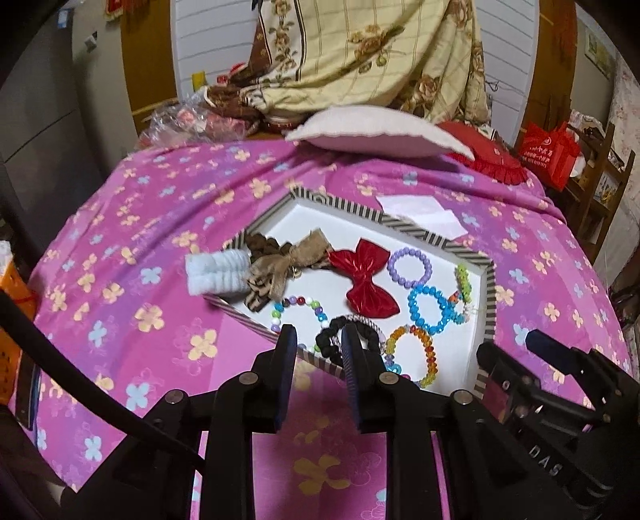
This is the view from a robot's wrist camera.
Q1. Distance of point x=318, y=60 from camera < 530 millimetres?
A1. No

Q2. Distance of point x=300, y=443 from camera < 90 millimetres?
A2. No

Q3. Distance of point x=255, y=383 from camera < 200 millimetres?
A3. Yes

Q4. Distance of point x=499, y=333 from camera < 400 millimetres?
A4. Yes

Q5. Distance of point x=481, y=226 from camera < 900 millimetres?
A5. Yes

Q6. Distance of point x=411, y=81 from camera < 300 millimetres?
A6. No

